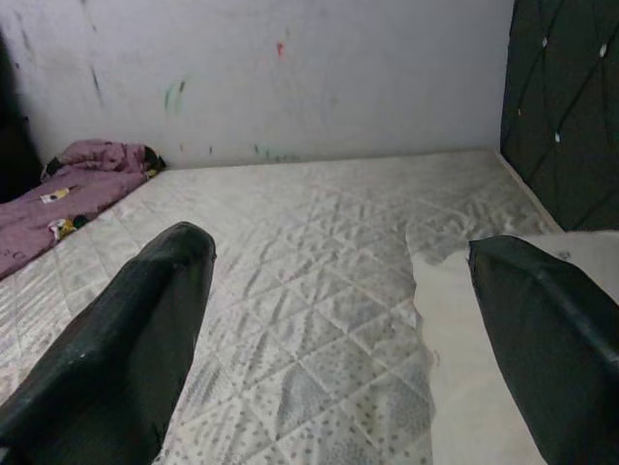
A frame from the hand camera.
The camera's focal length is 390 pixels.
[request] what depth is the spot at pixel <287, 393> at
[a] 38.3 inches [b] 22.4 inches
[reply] [b]
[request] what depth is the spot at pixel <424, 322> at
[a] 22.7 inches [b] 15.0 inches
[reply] [a]
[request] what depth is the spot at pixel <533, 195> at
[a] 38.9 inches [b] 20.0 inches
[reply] [a]
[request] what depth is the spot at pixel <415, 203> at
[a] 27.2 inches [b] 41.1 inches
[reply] [b]
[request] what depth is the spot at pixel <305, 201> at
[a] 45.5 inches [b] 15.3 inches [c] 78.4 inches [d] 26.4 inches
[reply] [a]
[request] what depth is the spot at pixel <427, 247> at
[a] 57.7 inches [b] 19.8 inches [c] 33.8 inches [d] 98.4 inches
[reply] [c]
